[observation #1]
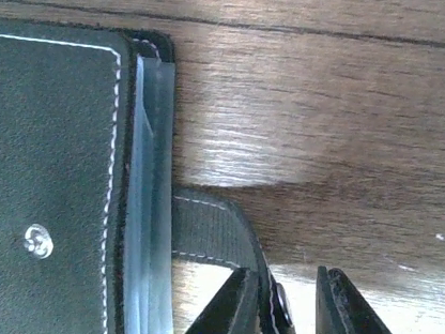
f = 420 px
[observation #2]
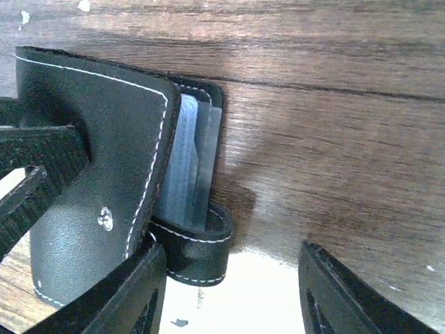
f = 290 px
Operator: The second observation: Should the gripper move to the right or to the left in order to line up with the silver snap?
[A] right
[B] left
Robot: B
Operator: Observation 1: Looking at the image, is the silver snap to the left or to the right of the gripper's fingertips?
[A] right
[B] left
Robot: B
